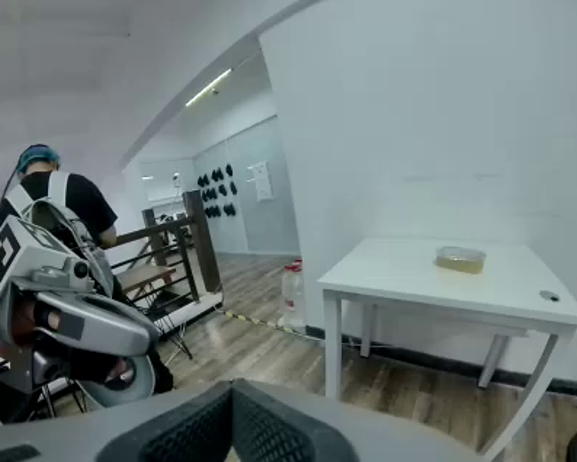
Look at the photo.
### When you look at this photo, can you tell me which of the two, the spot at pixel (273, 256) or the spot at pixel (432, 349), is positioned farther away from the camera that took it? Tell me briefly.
The spot at pixel (273, 256) is more distant.

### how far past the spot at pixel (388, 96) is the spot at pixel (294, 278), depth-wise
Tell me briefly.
Around 607 millimeters deeper.

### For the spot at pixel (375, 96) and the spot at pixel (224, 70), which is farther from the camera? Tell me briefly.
The more distant is the spot at pixel (224, 70).

